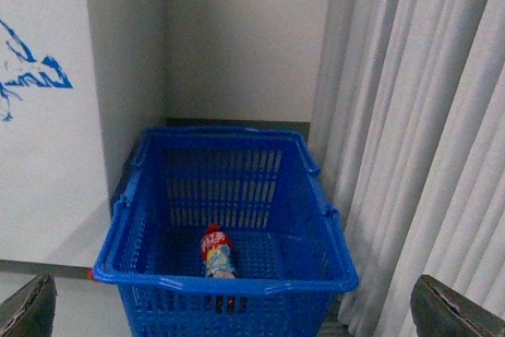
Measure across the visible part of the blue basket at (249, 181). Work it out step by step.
Real span ≈ 33.2 cm
Edge pixels: (104, 245), (349, 256)
Apparent span = √((349 − 104)² + (256 − 245)²) = 245 px
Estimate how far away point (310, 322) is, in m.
0.595
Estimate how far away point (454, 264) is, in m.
0.463
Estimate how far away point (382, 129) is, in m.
0.643
